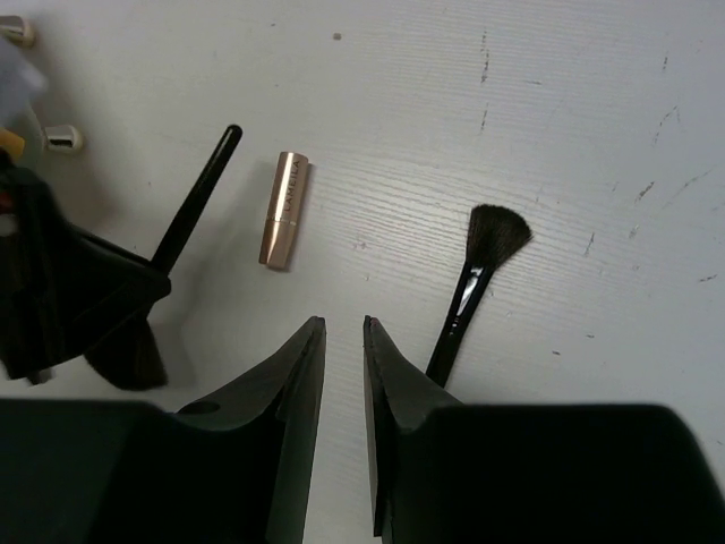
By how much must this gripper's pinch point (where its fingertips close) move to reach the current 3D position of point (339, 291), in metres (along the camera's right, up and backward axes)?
(-0.010, 0.008, -0.157)

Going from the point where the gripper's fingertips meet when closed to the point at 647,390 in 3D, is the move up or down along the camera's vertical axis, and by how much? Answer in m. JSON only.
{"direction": "down", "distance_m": 0.048}

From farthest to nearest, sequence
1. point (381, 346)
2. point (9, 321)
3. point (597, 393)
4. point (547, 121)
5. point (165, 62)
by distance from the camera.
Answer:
point (165, 62)
point (547, 121)
point (597, 393)
point (9, 321)
point (381, 346)

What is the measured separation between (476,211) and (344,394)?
149mm

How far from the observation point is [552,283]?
271 millimetres

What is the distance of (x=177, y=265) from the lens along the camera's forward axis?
343mm

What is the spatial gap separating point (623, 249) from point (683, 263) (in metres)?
0.032

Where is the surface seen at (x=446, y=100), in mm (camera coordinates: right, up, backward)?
(57, 121, -299)

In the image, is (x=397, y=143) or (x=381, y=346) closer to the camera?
(x=381, y=346)

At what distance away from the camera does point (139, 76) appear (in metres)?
0.369

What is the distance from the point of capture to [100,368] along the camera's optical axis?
272 millimetres

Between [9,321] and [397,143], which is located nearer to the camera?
[9,321]

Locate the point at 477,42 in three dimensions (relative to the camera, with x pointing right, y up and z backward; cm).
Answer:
(7.7, 15.9, -29.7)

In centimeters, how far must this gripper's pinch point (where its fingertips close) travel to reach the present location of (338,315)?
15.7

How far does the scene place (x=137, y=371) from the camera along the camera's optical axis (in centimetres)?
27.9

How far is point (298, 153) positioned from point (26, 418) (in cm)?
28.9

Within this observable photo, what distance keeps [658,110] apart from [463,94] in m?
0.117

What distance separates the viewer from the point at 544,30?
286 millimetres

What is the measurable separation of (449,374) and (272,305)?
0.434 ft

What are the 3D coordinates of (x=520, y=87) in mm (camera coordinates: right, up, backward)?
(103, 124, -287)

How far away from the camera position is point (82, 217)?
0.372m

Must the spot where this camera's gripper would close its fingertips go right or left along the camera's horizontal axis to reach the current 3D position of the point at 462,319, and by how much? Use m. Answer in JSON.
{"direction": "right", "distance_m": 0.069}

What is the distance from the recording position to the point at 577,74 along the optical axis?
27.8 centimetres

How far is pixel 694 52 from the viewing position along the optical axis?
0.860 feet

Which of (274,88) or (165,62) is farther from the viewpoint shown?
(165,62)

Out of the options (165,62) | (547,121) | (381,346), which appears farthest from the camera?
(165,62)

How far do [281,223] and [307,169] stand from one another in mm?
47
